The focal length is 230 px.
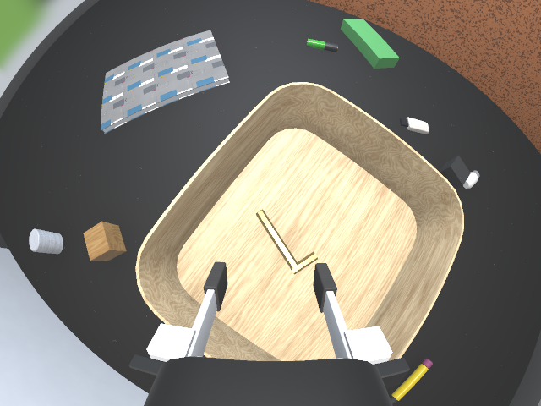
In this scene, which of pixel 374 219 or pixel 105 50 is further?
pixel 105 50

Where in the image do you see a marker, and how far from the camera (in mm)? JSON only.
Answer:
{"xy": [411, 381], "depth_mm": 185}

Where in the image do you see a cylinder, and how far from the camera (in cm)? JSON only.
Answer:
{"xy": [46, 242], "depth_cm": 19.2}

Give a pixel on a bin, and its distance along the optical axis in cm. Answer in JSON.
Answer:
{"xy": [314, 205], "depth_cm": 24.4}

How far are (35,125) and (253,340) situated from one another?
58.2 centimetres

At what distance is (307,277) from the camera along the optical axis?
0.23 metres

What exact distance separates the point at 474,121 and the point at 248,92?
0.42 m

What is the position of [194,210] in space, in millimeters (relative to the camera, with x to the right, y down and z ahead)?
(-70, 7, 202)

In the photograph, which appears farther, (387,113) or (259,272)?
(387,113)

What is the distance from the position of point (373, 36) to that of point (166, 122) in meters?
0.36

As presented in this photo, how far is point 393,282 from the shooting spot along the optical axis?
0.23 metres

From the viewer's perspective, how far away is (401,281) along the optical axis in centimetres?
21.2

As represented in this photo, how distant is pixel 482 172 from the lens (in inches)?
10.47

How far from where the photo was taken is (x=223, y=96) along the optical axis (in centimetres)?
27.9

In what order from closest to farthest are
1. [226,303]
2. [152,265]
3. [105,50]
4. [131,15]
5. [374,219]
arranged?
[152,265]
[226,303]
[374,219]
[105,50]
[131,15]

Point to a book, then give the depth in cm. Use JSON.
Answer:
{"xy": [161, 79], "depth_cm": 27.4}

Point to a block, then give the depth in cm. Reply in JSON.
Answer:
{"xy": [104, 242], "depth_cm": 19.8}

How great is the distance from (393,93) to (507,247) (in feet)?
1.12

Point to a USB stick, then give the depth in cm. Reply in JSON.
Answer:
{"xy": [415, 125], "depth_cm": 26.7}

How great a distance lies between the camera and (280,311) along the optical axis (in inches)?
8.56

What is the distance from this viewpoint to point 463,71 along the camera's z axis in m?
0.33

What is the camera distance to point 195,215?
8.31 inches

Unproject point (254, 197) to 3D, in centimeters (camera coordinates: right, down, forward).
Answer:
(-1.7, -0.6, 24.5)
